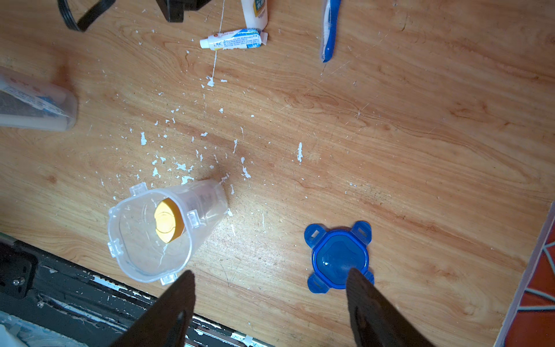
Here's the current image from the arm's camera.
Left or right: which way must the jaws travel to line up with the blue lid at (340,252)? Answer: right
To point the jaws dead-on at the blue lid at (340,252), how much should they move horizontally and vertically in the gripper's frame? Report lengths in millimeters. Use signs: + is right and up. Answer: 104, -154
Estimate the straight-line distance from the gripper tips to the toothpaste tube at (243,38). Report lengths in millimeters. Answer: 302
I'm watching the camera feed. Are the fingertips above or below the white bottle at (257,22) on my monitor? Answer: Below.
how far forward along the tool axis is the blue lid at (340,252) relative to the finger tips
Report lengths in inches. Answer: 6.1
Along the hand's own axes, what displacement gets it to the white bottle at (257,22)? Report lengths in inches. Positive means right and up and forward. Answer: -0.9, 5.5, 10.9
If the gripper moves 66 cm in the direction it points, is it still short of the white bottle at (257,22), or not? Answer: No.
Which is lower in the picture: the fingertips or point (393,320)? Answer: Point (393,320).
